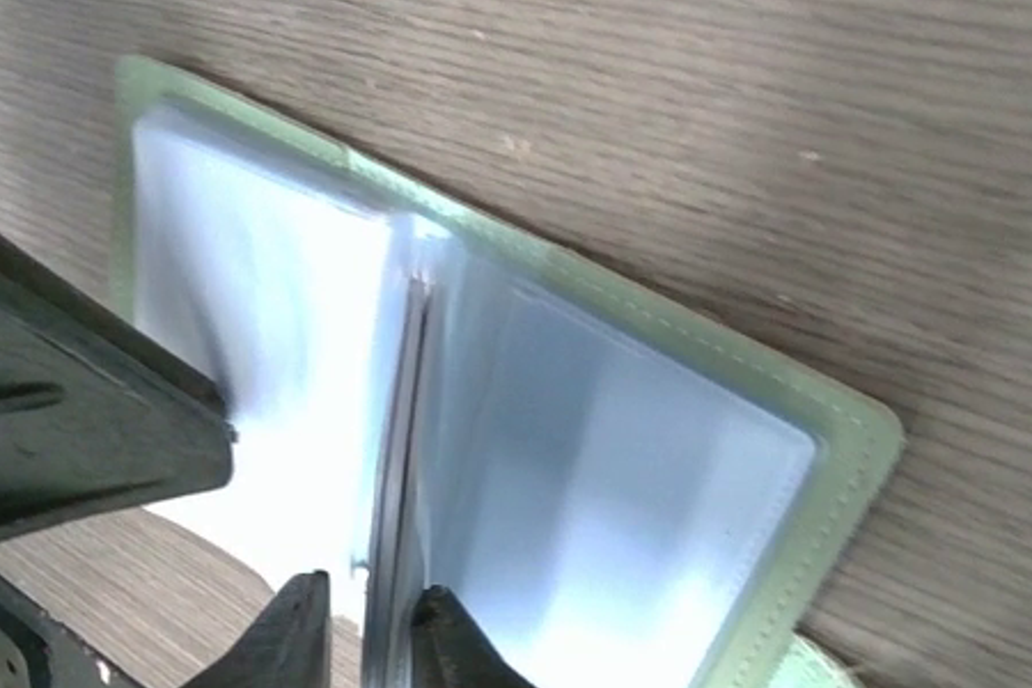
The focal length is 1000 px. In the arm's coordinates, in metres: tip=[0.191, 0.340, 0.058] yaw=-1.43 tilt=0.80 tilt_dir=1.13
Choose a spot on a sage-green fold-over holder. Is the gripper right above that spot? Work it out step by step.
Sage-green fold-over holder: pixel (565, 457)
Where the gripper would land: (519, 504)
Offset right in the picture ≈ 0.008 m
Offset up in the picture ≈ 0.011 m
Picture right, in the arm's axes = (cos(yaw), sin(yaw)) = (cos(-1.43), sin(-1.43)) = (0.140, -0.990)
Picture up, in the arm's axes = (-sin(yaw), cos(yaw)) = (0.990, 0.140)
Move = offset right × picture right + offset up × picture up = 0.008 × (0.140, -0.990) + 0.011 × (0.990, 0.140) = (0.012, -0.006) m
Goal = tip + move = (0.191, 0.340) + (0.012, -0.006) = (0.203, 0.334) m
Length of the move = √(0.012² + (-0.006)²) = 0.013 m
Lined up (within 0.02 m)? 0.013 < 0.02, so yes
